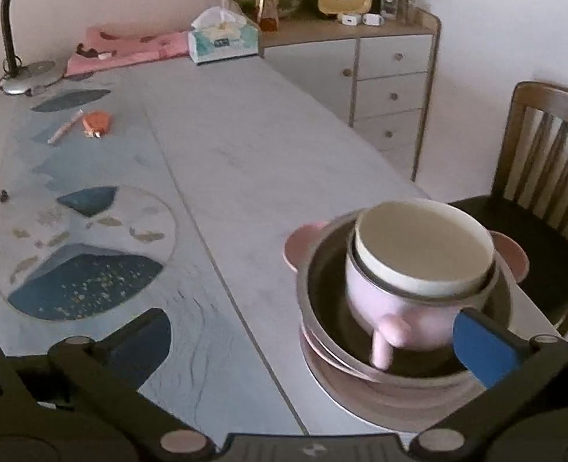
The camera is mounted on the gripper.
From the look of it, the point at (532, 145) is 40.1 inches from the camera.
From the viewpoint of this photo, the point at (317, 46) is 44.3 inches away.
The point at (125, 424) has a depth from the camera of 2.6 inches.
The scene depth at the point at (68, 59) is 41.2 inches.
The depth of the point at (500, 59) is 42.6 inches.
